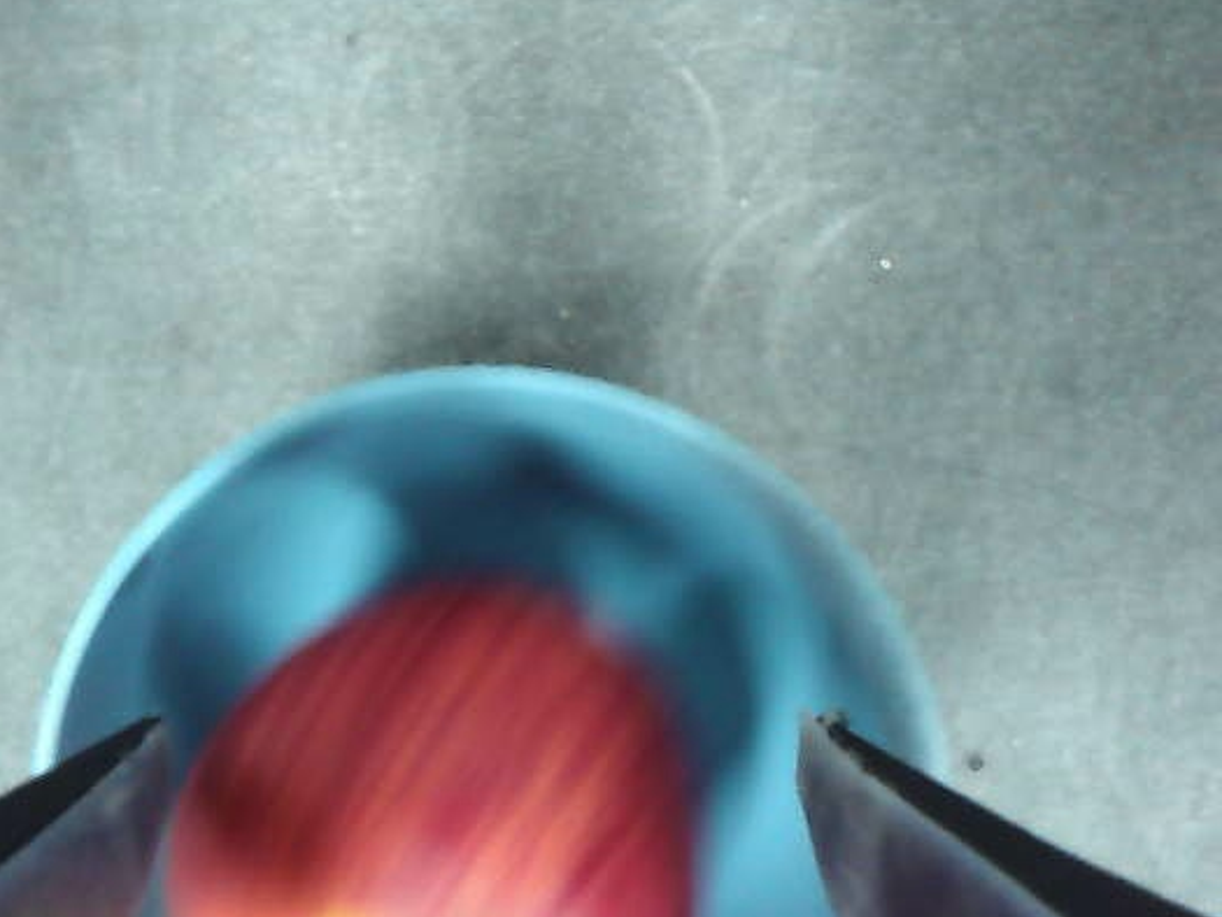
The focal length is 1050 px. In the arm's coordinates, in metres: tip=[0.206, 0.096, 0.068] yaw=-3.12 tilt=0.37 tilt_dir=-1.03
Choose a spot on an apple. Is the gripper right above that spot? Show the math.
Apple: at (429, 839)
Spot straight below the gripper: (494, 743)
Offset right in the picture ≈ -0.007 m
Offset up in the picture ≈ -0.012 m
Picture right, in the arm's axes = (cos(yaw), sin(yaw)) = (cos(-3.12), sin(-3.12)) = (-1.000, -0.022)
Picture up, in the arm's axes = (-sin(yaw), cos(yaw)) = (0.022, -1.000)
Move = offset right × picture right + offset up × picture up = -0.007 × (-1.000, -0.022) + (-0.012) × (0.022, -1.000) = (0.007, 0.012) m
Goal = tip + move = (0.206, 0.096) + (0.007, 0.012) = (0.213, 0.108) m
Distance to move = √(0.007² + 0.012²) = 0.014 m
Lined up (within 0.02 m)? 0.014 < 0.02, so yes
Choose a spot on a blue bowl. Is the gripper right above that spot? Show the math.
Blue bowl: at (792, 613)
Spot straight below the gripper: (494, 743)
Offset right in the picture ≈ 0.040 m
Offset up in the picture ≈ 0.014 m
Picture right, in the arm's axes = (cos(yaw), sin(yaw)) = (cos(-3.12), sin(-3.12)) = (-1.000, -0.022)
Picture up, in the arm's axes = (-sin(yaw), cos(yaw)) = (0.022, -1.000)
Move = offset right × picture right + offset up × picture up = 0.040 × (-1.000, -0.022) + 0.014 × (0.022, -1.000) = (-0.040, -0.015) m
Goal = tip + move = (0.206, 0.096) + (-0.040, -0.015) = (0.166, 0.081) m
Distance to move = √((-0.040)² + (-0.015)²) = 0.043 m
Lined up (within 0.02 m)? 0.043 ≥ 0.02, so no
